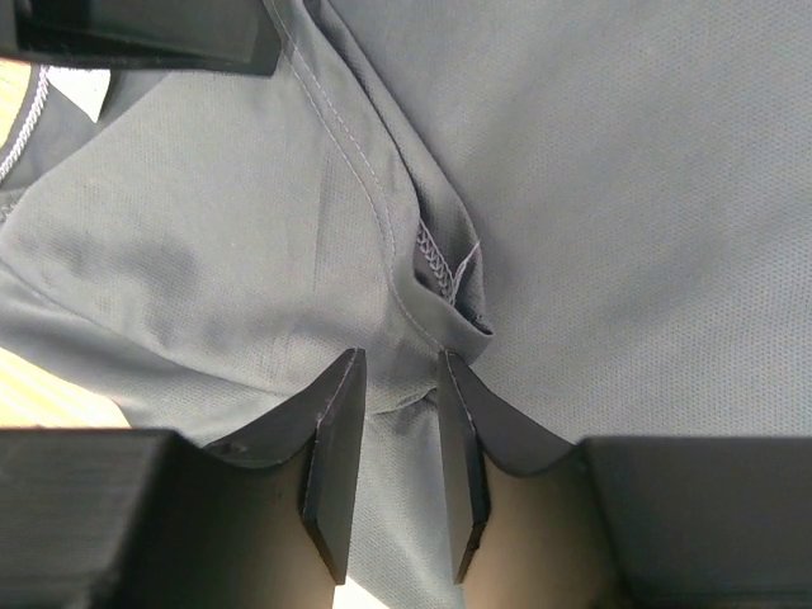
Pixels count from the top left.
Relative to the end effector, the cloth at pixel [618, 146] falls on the right.
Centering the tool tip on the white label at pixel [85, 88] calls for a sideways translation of 12cm left.
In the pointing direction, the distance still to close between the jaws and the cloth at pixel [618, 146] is 5cm.
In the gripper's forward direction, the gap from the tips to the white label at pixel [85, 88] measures 11cm.
